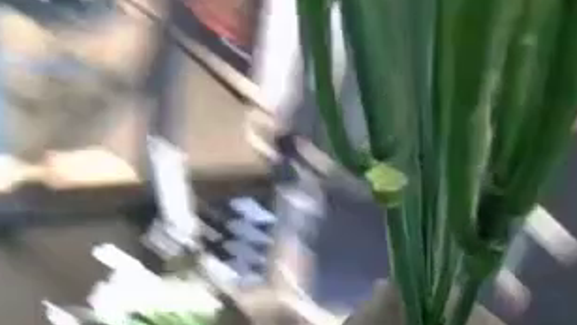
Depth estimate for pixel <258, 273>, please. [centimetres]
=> I'd say 111.4 cm.
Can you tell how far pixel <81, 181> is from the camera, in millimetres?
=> Close to 979 mm.
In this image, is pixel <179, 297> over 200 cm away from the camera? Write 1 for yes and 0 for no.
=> 0
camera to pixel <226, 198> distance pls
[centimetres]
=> Maybe 103.1 cm.
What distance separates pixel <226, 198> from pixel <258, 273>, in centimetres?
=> Roughly 17.1 cm in a straight line.
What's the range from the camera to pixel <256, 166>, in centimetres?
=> About 113.9 cm from the camera.
